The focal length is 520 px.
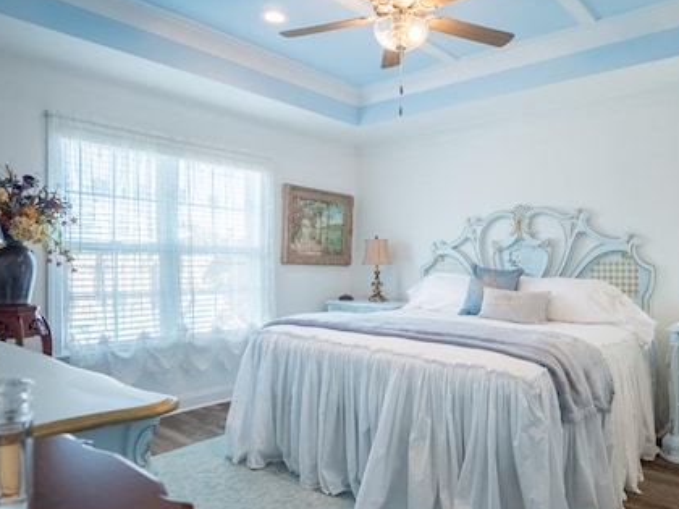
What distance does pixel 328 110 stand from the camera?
4.51 m

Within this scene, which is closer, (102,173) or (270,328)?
(270,328)

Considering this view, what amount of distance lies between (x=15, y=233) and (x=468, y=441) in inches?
98.1

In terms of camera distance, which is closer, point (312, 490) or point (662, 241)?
point (312, 490)

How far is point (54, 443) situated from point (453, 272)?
13.2 ft

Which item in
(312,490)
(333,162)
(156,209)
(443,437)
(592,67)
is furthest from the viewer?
(333,162)

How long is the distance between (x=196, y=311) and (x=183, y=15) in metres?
2.13

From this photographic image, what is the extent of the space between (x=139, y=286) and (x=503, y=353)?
9.20ft

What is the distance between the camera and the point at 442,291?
415cm

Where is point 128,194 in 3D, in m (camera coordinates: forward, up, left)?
(3.91, 0.42, 1.49)

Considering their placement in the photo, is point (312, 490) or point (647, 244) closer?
point (312, 490)

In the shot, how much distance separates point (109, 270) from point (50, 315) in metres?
0.46

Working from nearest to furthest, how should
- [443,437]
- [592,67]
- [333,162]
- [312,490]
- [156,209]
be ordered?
[443,437], [312,490], [592,67], [156,209], [333,162]

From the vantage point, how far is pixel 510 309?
3.33m

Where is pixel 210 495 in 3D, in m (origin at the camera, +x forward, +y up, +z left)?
(2.66, -1.21, 0.64)

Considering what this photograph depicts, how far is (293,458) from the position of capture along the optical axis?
2.89 meters

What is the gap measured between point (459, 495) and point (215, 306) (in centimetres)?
284

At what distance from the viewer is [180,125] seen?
4.21m

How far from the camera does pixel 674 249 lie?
3383 mm

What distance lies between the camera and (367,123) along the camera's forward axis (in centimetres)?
472

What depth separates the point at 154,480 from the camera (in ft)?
2.49

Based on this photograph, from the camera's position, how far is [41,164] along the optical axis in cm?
355

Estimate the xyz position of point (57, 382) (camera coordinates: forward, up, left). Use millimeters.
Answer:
(1324, -310, 674)
